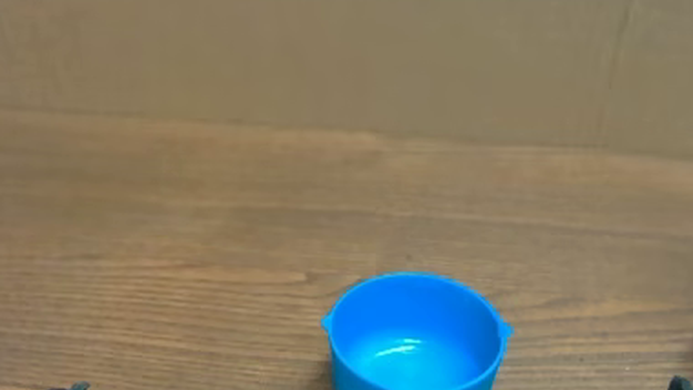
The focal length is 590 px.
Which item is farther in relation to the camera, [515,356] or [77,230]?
[77,230]

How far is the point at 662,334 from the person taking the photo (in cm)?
35.1

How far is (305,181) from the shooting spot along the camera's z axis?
20.78 inches

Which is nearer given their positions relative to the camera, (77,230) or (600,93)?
(77,230)

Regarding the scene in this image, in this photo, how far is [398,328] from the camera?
332mm

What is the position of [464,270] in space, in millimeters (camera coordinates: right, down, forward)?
(83, 53, 410)

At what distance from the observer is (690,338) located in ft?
1.14

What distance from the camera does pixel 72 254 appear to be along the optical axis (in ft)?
1.40

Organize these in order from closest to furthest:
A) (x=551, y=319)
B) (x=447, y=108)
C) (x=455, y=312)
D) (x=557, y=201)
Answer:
(x=455, y=312) → (x=551, y=319) → (x=557, y=201) → (x=447, y=108)

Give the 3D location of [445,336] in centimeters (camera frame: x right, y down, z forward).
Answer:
(5.6, 7.9, 32.8)

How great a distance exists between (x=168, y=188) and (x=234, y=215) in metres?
0.08

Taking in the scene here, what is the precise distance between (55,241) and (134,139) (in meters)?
0.19

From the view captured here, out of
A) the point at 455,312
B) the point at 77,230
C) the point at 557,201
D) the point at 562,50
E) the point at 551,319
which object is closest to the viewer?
the point at 455,312

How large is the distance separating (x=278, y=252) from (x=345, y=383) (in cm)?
16.7

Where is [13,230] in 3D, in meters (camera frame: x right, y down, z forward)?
(-0.250, 0.027, 0.457)

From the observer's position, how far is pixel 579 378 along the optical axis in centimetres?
32.1

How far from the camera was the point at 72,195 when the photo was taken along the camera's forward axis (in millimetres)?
503

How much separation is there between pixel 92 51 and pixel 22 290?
0.33 metres

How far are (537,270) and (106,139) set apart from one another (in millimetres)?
436

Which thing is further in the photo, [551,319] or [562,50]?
[562,50]

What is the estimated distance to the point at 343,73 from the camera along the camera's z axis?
23.80 inches

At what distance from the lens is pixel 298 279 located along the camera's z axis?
15.84 inches

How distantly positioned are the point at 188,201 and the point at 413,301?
243 millimetres
